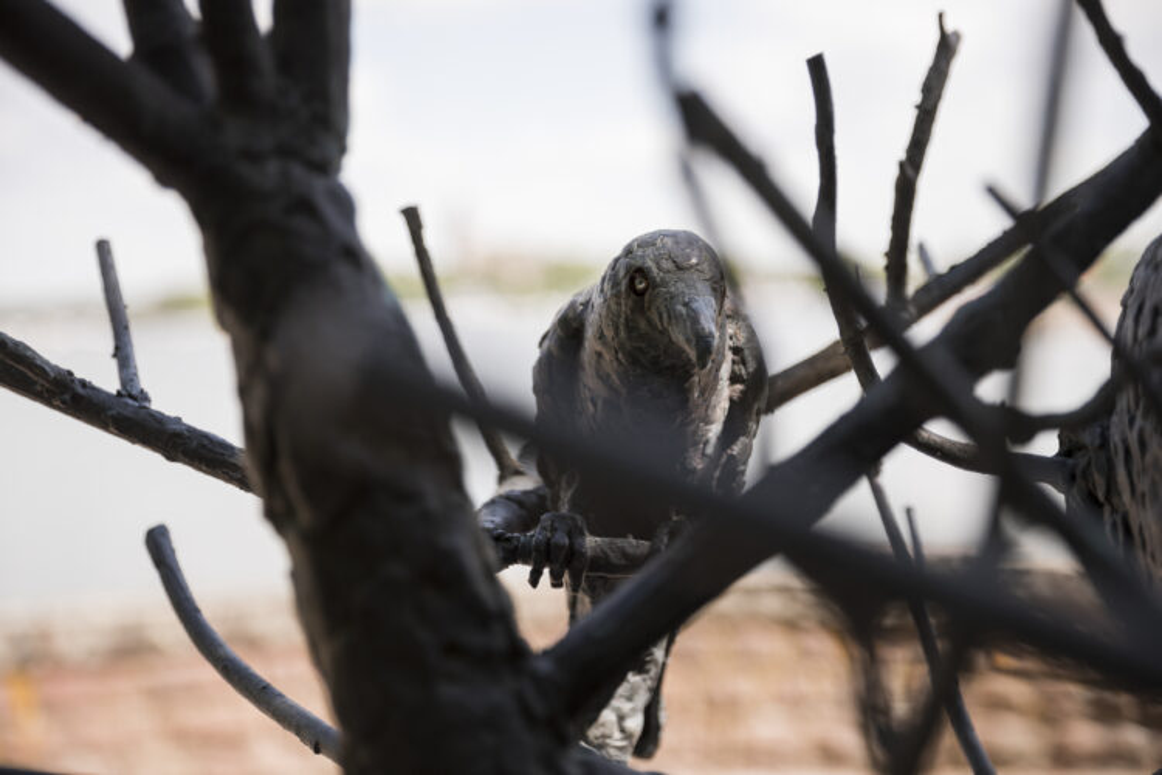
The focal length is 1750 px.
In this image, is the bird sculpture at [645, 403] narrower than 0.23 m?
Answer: Yes
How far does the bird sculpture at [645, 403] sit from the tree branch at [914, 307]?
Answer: 0.22 m
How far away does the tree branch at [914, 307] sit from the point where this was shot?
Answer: 1.28 m
